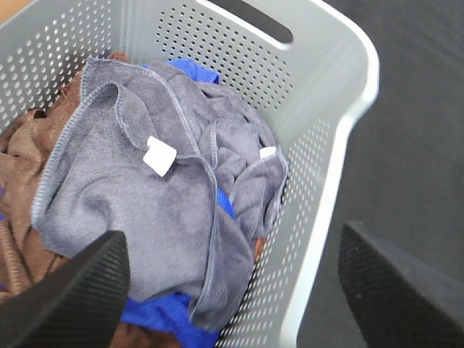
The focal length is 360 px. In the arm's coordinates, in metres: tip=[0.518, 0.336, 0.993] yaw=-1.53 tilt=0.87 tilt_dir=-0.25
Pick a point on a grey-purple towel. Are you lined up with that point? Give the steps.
Grey-purple towel: pixel (145, 196)
Where the gripper would land if it went straight down: (151, 296)
Error right in the image ≈ -0.011 m
Error up in the image ≈ 0.081 m
Image right, in the arm's axes = (cos(yaw), sin(yaw)) = (cos(-1.53), sin(-1.53)) = (0.041, -0.999)
Image up, in the arm's axes = (-sin(yaw), cos(yaw)) = (0.999, 0.041)
Move = error right × image right + error up × image up = -0.011 × (0.041, -0.999) + 0.081 × (0.999, 0.041) = (0.080, 0.014) m
Target = tip + move = (0.518, 0.336) + (0.080, 0.014) = (0.598, 0.350) m
Length of the move = √(0.080² + 0.014²) = 0.081 m
Lined up (within 0.02 m)? 0.081 ≥ 0.02, so no
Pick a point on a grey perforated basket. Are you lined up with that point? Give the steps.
Grey perforated basket: pixel (340, 93)
Where the gripper would land if it went straight down: (151, 296)
Error right in the image ≈ 0.155 m
Error up in the image ≈ 0.183 m
Image right, in the arm's axes = (cos(yaw), sin(yaw)) = (cos(-1.53), sin(-1.53)) = (0.041, -0.999)
Image up, in the arm's axes = (-sin(yaw), cos(yaw)) = (0.999, 0.041)
Move = error right × image right + error up × image up = 0.155 × (0.041, -0.999) + 0.183 × (0.999, 0.041) = (0.189, -0.147) m
Target = tip + move = (0.518, 0.336) + (0.189, -0.147) = (0.707, 0.189) m
Length of the move = √(0.189² + (-0.147)²) = 0.239 m
Lined up (within 0.02 m)? 0.239 ≥ 0.02, so no
